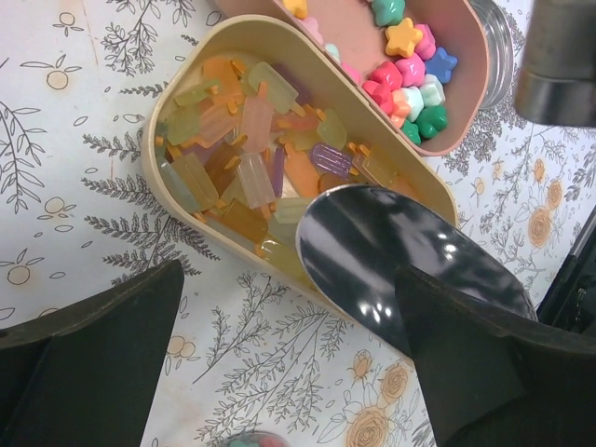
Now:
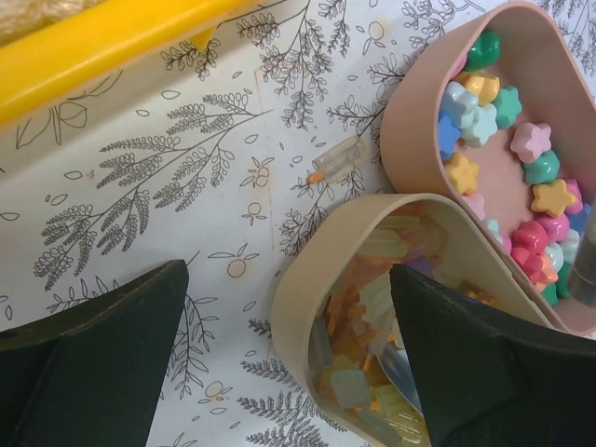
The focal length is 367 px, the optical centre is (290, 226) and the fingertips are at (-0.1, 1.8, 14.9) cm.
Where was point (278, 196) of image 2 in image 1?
[92, 8]
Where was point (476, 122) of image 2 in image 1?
out of view
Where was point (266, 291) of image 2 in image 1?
[98, 106]
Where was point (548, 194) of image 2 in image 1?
[396, 32]
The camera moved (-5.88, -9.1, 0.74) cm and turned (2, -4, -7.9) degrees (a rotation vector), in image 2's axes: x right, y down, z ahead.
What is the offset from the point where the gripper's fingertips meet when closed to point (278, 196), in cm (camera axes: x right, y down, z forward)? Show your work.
Same point in image 1: (92, 8)
Lens distortion: small
Without the rotation = (92, 8) rotated by (-2, 4, 7.9) degrees = (156, 9)
Shift in y = 9 − 196 = -187 px
Pixels from centre = 9 − 226 = -217 px
Depth = (focal length × move down − pixels from centre × move ahead) / shift = (367 × (-9.1) − (-217) × 0.74) / (-187) = (-3339.7 − (-160.58)) / (-187) = -3179.12 / (-187) = 17.0 cm
Right of the camera = (x − centre x) × depth / focal length = (278 − 290) × 17.0 / 367 = -0.6 cm
Down from the camera = (y − centre y) × depth / focal length = (196 − 226) × 17.0 / 367 = -1.4 cm
From the fingertips = (right, down, depth) − fingertips = (-0.6, -1.4, 17.0) − (-0.1, 1.8, 14.9) = (-0.5, -3.2, 2.1) cm
If I closed now, would that point be between the fingertips? no
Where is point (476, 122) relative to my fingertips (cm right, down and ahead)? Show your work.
Same point in image 1: out of view, so can't triangulate
Estimated depth ≈ 18.7 cm
Right of the camera ≈ 9.6 cm
Down from the camera ≈ -5.4 cm
From the fingertips = (right, down, depth) − fingertips = (9.6, -5.4, 18.7) − (-0.1, 1.8, 14.9) = (9.7, -7.2, 3.8) cm
If I closed now, would that point be between the fingertips? no
